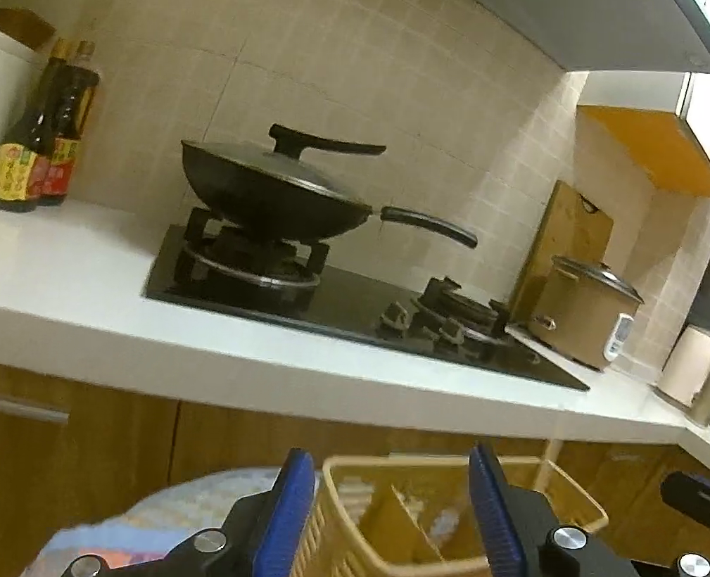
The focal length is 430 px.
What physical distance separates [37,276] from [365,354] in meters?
0.360

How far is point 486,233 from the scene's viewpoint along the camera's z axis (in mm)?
1133

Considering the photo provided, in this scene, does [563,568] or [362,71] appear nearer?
[563,568]

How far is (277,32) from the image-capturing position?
0.801 meters

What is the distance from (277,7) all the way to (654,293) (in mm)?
1437

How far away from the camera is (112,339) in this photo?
30.6 centimetres

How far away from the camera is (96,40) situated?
2.176 ft

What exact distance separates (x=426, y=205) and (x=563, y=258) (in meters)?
0.381

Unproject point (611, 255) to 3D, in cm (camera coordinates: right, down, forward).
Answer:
(89.8, -14.7, 134.1)

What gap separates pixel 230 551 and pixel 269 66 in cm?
93.0

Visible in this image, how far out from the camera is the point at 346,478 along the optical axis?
0.195 m

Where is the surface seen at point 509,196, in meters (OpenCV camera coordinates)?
(0.417, -0.263, 1.123)

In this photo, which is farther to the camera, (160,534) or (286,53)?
(286,53)

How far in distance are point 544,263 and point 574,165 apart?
330mm

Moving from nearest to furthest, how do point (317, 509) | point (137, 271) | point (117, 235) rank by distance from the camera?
point (317, 509), point (137, 271), point (117, 235)

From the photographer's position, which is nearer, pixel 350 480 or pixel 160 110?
pixel 350 480

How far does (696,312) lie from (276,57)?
5.646ft

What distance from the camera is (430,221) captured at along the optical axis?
0.713 metres

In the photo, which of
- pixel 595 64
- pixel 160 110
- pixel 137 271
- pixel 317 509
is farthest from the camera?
pixel 595 64

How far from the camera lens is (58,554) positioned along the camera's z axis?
7.63 inches

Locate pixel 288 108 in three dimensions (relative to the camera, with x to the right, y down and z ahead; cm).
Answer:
(-14.6, -38.8, 86.7)

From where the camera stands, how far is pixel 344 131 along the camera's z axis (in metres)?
0.924

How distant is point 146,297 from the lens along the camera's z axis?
39.3 centimetres
